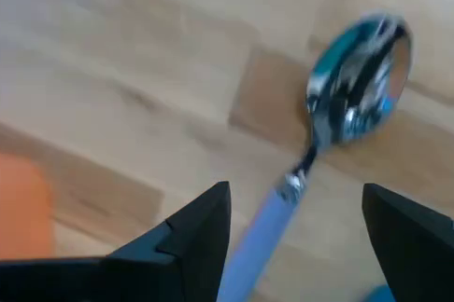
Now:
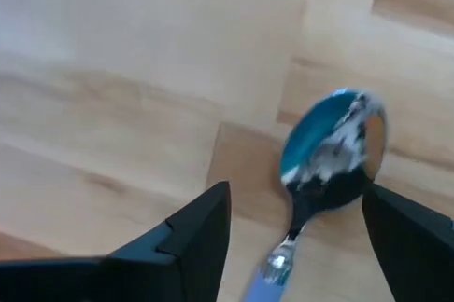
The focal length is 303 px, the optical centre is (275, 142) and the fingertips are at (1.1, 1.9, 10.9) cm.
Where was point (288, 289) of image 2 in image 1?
[298, 211]
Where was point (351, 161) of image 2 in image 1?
[372, 92]
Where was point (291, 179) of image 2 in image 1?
[315, 107]
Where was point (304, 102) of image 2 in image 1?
[333, 31]
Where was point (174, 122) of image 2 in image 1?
[209, 43]
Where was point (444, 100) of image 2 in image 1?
out of view
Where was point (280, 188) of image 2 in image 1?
[305, 115]
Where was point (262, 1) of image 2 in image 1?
out of view
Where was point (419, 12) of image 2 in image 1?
out of view
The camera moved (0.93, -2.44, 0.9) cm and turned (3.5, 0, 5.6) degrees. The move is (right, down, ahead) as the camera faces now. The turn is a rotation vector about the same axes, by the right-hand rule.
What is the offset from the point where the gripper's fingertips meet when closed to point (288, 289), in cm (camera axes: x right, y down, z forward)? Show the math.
Same point in image 1: (298, 211)
Lens distortion: small
Corrected for the turn = (298, 211) rotated by (-3.5, 0, -5.6) degrees = (306, 228)
Parallax in y = 228 − 289 = -61 px
Pixels from centre = 228 − 142 = 86 px
Depth = (focal length × move down − pixels from centre × move ahead) ÷ parallax = (303 × (-2.44) − 86 × 0.9) ÷ (-61) = (-739.32 − 77.4) ÷ (-61) = -816.72 ÷ (-61) = 13.4 cm
Right of the camera = (x − centre x) × depth ÷ focal length = (288 − 275) × 13.4 ÷ 303 = 0.6 cm
Down from the camera = (y − centre y) × depth ÷ focal length = (289 − 142) × 13.4 ÷ 303 = 6.5 cm
Offset = (right, down, depth) − fingertips = (0.6, 6.5, 13.4) − (1.1, 1.9, 10.9) = (-0.5, 4.6, 2.5) cm
Is that point where the fingertips would close? no
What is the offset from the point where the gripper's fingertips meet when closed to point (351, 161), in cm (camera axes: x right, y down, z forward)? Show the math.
Same point in image 1: (372, 92)
Lens distortion: small
Corrected for the turn = (372, 92) rotated by (-3.5, 0, -5.6) degrees = (367, 102)
Parallax in y = 102 − 161 = -59 px
Pixels from centre = 102 − 142 = -40 px
Depth = (focal length × move down − pixels from centre × move ahead) ÷ parallax = (303 × (-2.44) − (-40) × 0.9) ÷ (-59) = (-739.32 − (-36)) ÷ (-59) = -703.32 ÷ (-59) = 11.9 cm
Right of the camera = (x − centre x) × depth ÷ focal length = (351 − 275) × 11.9 ÷ 303 = 3.0 cm
Down from the camera = (y − centre y) × depth ÷ focal length = (161 − 142) × 11.9 ÷ 303 = 0.7 cm
Offset = (right, down, depth) − fingertips = (3.0, 0.7, 11.9) − (1.1, 1.9, 10.9) = (1.9, -1.2, 1.0) cm
Is that point where the fingertips would close? maybe
